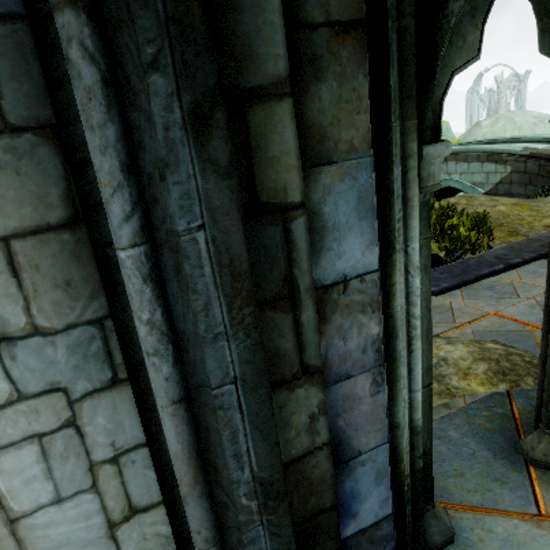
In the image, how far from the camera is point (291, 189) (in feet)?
3.83

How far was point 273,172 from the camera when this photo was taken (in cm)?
114

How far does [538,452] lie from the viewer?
9.88 ft

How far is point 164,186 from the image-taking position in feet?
3.40

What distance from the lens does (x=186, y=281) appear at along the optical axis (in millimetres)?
1100

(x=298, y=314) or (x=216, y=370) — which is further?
(x=298, y=314)

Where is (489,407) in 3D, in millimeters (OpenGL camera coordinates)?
(1739, -1102, -3698)

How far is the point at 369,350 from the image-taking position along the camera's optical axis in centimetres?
147

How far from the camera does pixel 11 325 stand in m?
1.00

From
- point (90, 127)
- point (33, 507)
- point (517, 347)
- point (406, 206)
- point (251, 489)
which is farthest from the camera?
point (517, 347)

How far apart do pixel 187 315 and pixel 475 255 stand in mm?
7061

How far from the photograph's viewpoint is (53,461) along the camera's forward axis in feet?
3.65

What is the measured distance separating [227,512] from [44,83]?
4.25ft

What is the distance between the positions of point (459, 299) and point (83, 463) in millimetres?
5613

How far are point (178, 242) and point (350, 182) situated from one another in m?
0.54

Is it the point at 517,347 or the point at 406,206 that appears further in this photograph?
the point at 517,347

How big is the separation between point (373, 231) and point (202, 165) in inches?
23.8

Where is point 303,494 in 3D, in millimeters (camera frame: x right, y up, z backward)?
(89, -728, -1406)

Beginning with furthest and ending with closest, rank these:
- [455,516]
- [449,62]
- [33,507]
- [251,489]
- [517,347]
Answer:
[517,347] > [455,516] > [449,62] > [251,489] > [33,507]

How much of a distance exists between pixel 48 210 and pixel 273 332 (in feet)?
2.15

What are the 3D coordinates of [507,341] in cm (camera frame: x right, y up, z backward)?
(239, -72, -476)

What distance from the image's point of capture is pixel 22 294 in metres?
1.00

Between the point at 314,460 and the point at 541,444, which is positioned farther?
the point at 541,444
